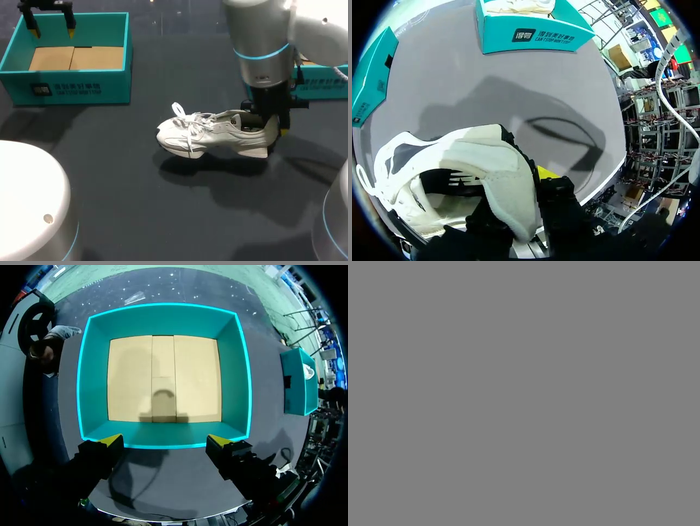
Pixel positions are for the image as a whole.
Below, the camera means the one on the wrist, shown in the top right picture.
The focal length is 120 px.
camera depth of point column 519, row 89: 30.4 centimetres.
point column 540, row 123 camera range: 31.9 centimetres.
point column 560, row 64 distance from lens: 36.0 centimetres.
